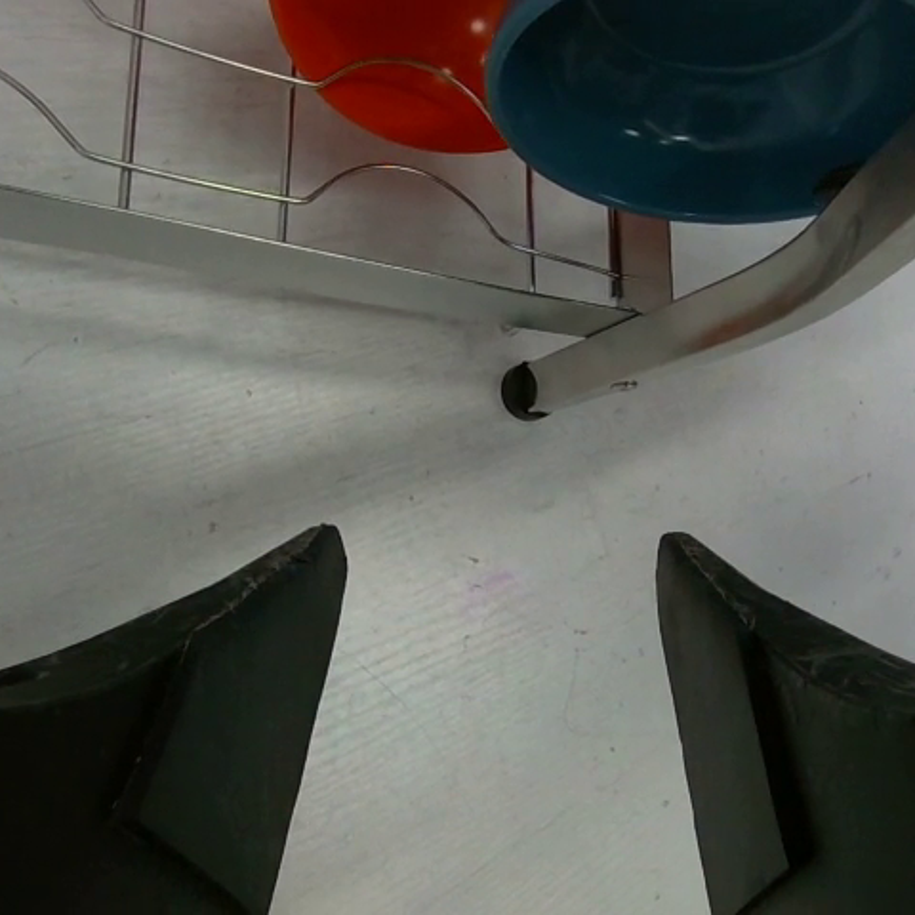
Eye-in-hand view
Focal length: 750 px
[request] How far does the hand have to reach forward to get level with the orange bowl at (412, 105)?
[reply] Approximately 15.9 cm
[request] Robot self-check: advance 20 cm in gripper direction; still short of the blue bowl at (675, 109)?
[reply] Nope
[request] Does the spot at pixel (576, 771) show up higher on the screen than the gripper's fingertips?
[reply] Nope
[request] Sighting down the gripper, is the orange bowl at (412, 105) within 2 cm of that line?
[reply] Nope
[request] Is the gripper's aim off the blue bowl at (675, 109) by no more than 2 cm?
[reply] Nope
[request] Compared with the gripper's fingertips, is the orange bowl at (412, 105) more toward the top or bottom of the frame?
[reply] Top
